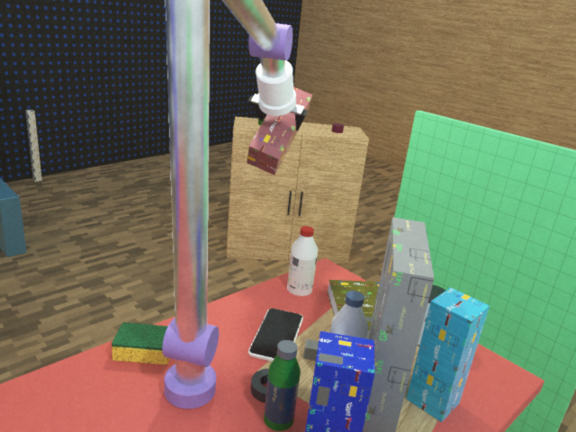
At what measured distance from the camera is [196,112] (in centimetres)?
59.8

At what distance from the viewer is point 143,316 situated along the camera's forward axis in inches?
86.08

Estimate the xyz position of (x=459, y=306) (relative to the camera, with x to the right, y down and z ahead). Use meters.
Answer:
(0.270, 0.142, 0.779)

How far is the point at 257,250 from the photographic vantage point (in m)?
2.738

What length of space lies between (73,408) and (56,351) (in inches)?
51.20

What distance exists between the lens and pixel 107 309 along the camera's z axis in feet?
7.245

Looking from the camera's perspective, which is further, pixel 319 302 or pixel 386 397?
pixel 319 302

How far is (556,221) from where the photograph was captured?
46.41 inches

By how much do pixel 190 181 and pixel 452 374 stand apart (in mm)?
512

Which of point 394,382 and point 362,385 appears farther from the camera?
point 394,382

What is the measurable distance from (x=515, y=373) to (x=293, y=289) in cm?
48.3

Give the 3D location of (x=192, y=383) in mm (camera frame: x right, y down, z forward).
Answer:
(-154, 271, 798)

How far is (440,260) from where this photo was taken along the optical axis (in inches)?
56.47

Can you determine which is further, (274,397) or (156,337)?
(156,337)

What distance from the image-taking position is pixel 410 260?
706 millimetres

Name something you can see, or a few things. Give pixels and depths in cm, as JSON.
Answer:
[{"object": "box", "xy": [398, 320], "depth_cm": 70.2}, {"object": "block", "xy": [310, 349], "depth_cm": 92.9}, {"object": "bottle", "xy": [302, 263], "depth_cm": 110.6}]

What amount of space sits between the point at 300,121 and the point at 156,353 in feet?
1.855

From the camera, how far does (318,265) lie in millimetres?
1283
